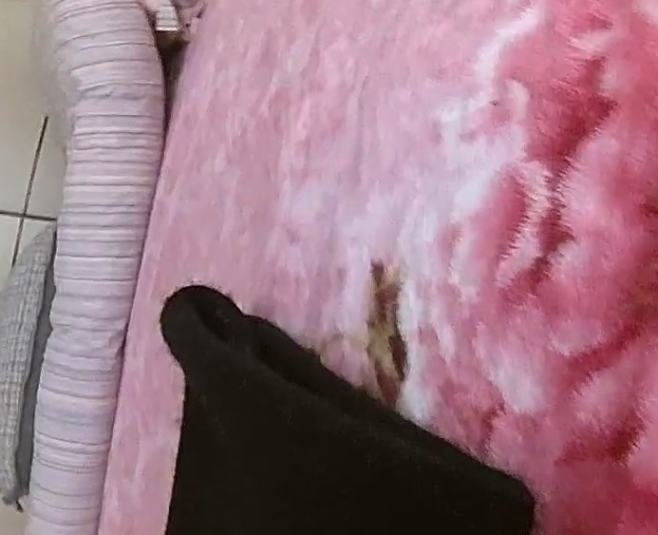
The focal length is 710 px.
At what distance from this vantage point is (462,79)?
0.628 ft

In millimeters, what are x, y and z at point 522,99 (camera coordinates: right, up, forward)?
(45, 42, 162)

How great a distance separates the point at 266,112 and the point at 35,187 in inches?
78.33

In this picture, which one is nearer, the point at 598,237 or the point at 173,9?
the point at 598,237

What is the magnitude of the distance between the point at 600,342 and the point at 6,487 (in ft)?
3.136

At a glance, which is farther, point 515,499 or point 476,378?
point 476,378

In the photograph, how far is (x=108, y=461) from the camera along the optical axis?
86.8 centimetres

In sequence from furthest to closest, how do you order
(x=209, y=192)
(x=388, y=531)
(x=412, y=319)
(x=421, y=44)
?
(x=209, y=192), (x=421, y=44), (x=412, y=319), (x=388, y=531)

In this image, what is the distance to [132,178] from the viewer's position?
0.868m

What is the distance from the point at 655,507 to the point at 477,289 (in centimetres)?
7.0

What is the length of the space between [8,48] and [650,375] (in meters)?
2.462

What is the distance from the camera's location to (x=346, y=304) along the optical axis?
0.232 m

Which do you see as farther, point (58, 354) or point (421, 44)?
point (58, 354)

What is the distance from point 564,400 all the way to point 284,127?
0.275 m

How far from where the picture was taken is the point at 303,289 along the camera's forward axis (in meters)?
0.289

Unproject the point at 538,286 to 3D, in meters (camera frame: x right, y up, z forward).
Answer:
(0.044, -0.003, 0.145)

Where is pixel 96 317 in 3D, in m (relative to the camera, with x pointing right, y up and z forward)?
(-0.294, -0.054, 0.863)

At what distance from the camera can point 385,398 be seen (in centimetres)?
19.4

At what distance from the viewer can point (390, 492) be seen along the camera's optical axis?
14.4 cm

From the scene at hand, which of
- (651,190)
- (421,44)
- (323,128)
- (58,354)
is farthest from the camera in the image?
(58,354)

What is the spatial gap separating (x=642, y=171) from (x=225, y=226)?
1.313ft

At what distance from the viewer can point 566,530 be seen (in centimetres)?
12.2

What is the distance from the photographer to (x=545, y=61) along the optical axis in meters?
0.157
